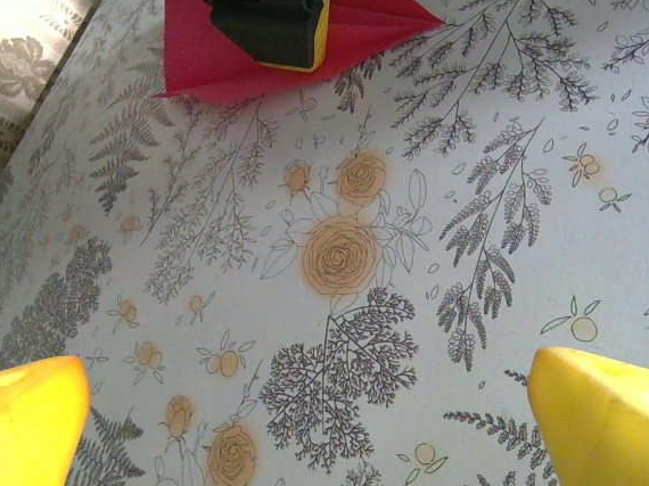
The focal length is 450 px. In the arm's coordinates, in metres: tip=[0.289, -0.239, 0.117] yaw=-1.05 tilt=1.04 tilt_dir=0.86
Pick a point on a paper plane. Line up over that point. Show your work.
Paper plane: at (205, 54)
Spot straight below the gripper: (438, 408)
Gap right in the image ≈ -0.115 m
Gap up in the image ≈ 0.228 m
Image right, in the arm's axes = (cos(yaw), sin(yaw)) = (cos(-1.05), sin(-1.05)) = (0.498, -0.867)
Image up, in the arm's axes = (-sin(yaw), cos(yaw)) = (0.867, 0.498)
Move = gap right · image right + gap up · image up = -0.115 · (0.498, -0.867) + 0.228 · (0.867, 0.498) = (0.140, 0.213) m
New position = tip + move = (0.289, -0.239) + (0.140, 0.213) = (0.429, -0.026) m
Distance to move = √(0.140² + 0.213²) = 0.255 m
Lined up to begin with (within 0.02 m)? 0.255 ≥ 0.02, so no
